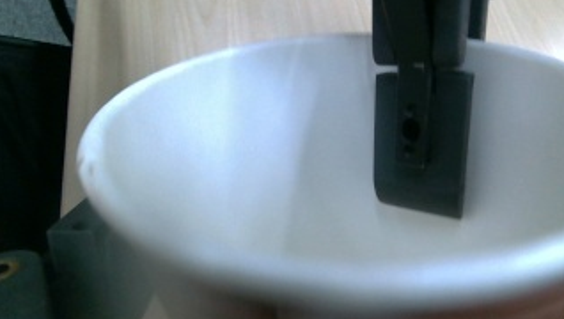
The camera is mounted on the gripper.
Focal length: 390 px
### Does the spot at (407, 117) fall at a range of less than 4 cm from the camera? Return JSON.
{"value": false}

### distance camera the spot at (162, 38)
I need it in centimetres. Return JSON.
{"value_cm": 22.6}

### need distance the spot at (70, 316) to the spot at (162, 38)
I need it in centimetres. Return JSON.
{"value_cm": 18.4}

